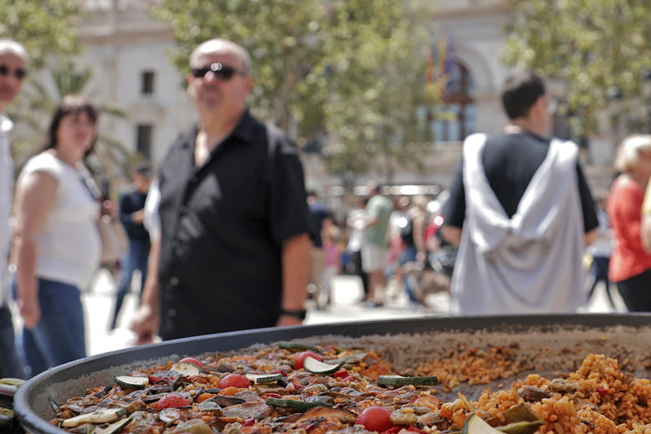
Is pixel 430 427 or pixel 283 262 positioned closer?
pixel 430 427

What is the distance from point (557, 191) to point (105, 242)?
9.12ft

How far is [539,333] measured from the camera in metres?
2.29

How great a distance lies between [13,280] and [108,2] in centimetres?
5326

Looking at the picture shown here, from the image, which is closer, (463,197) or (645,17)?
(463,197)

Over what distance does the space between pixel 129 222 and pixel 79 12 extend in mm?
30475

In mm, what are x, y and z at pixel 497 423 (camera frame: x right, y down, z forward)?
(252, 302, 1421)

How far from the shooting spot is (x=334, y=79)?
90.8 feet

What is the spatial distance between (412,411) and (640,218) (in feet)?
14.7

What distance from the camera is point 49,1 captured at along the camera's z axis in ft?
118

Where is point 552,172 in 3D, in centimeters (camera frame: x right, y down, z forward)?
(107, -21, 449)

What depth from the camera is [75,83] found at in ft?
120

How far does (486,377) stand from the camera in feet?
6.89

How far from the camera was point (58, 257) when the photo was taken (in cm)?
497

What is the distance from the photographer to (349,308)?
52.0 ft

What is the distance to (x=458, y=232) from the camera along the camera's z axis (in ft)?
15.6

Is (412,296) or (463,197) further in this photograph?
(412,296)

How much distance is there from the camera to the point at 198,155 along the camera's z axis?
13.9ft

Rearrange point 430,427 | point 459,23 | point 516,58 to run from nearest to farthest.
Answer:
point 430,427 < point 516,58 < point 459,23

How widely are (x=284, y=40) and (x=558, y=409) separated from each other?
75.8ft

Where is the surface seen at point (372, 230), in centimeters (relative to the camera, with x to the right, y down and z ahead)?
(76, 20, 1532)

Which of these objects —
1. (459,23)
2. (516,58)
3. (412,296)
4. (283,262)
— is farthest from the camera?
(459,23)

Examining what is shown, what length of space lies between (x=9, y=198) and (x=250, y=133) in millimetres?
1316
